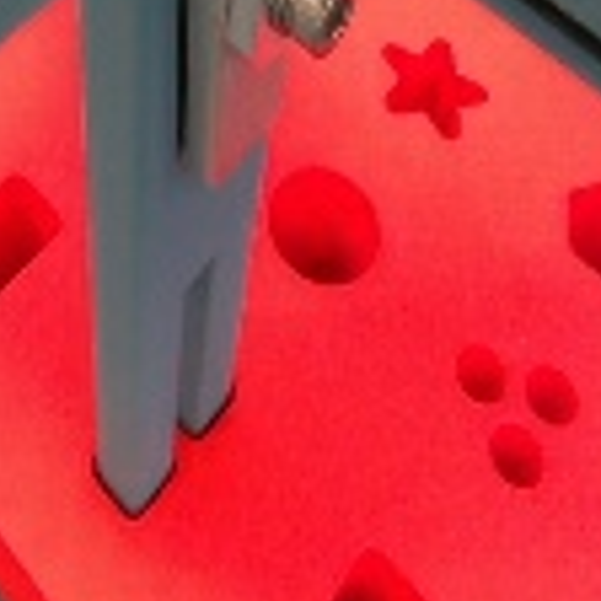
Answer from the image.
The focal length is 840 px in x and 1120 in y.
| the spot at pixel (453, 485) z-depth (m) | 0.23 |
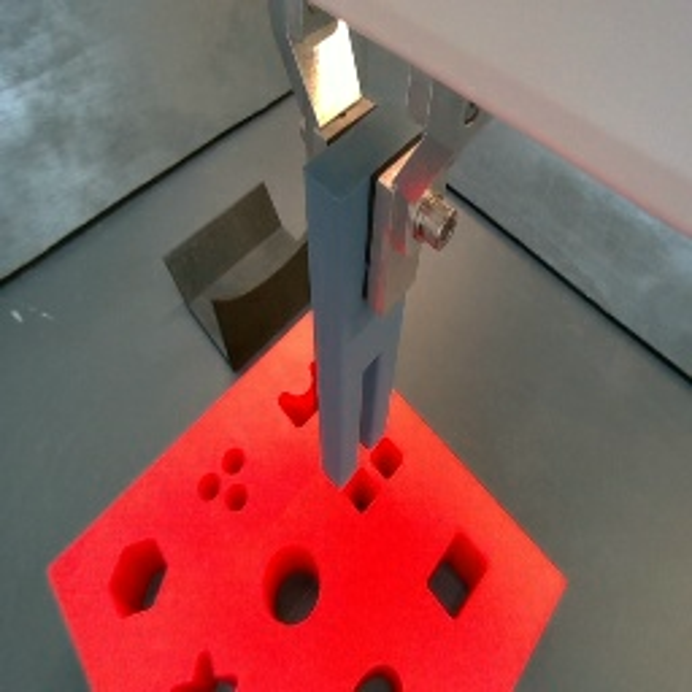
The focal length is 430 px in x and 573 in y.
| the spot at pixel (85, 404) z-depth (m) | 0.36 |
